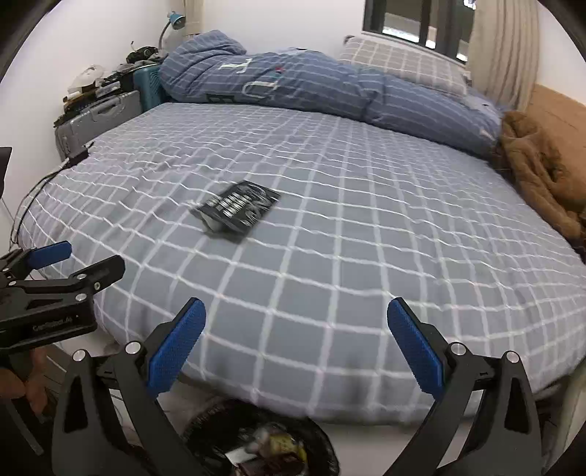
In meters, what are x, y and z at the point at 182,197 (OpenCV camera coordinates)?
(-0.166, -0.059, 0.290)

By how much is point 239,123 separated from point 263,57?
41.4cm

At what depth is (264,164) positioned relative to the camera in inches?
14.88

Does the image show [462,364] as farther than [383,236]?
No

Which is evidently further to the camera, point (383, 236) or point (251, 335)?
point (383, 236)

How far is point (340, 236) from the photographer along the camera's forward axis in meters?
0.257

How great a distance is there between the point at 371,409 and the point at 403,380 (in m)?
0.038

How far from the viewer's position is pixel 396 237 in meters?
0.265

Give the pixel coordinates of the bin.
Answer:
(322, 445)

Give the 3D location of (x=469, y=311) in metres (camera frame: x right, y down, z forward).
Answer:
(0.191, 0.081, 0.188)

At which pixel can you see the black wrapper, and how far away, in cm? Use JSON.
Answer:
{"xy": [238, 210], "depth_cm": 24.7}

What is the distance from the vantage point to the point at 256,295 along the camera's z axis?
0.186 metres

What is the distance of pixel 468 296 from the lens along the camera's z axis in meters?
0.202

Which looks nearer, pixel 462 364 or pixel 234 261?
pixel 462 364

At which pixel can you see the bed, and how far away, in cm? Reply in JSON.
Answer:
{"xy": [329, 256], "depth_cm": 22.6}

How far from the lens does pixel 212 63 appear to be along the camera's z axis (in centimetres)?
76.0

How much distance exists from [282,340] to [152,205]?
0.251m

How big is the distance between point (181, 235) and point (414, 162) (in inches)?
21.01

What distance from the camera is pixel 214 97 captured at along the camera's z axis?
809 mm

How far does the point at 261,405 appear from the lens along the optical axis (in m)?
0.157
